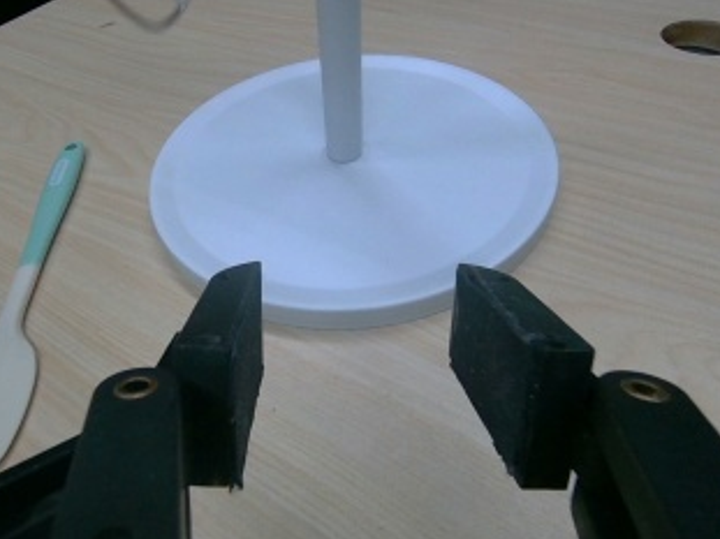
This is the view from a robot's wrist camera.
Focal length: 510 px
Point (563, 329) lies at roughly 0.076 meters from the camera.
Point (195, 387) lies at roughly 0.070 meters from the camera.
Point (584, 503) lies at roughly 0.072 meters from the camera.
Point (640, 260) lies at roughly 0.225 meters from the camera.
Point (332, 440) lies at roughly 0.176 meters from the camera.
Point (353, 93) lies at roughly 0.234 meters from the camera.
